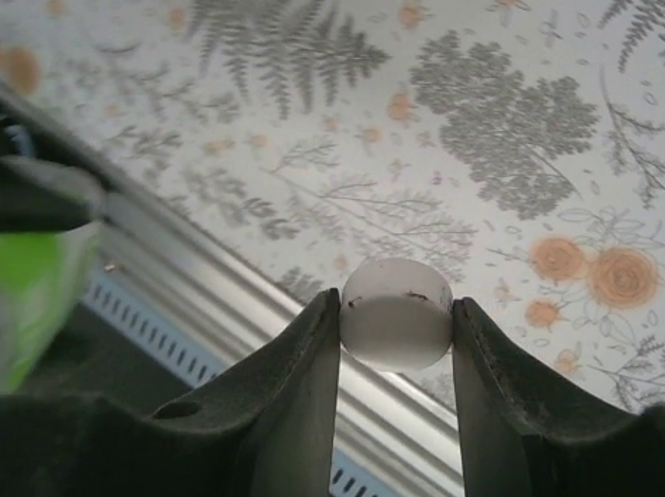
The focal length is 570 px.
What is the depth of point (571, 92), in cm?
33.8
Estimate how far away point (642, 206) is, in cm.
33.9
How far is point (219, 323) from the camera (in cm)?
46.3
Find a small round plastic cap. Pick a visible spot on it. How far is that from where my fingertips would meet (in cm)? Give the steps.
Where the fingertips would meet: pixel (397, 304), depth ≈ 14.9 cm
Small round plastic cap: pixel (395, 306), depth ≈ 13.3 cm
Ahead = object depth − fingertip depth = 13.3 − 14.9 = -1.6 cm
Right of the fingertips ≈ 0.0 cm
Down from the fingertips ≈ -0.2 cm
Straight-line distance = √(ahead² + right² + down²) = √((-1.6)² + 0.0² + (-0.2)²) = 1.6 cm
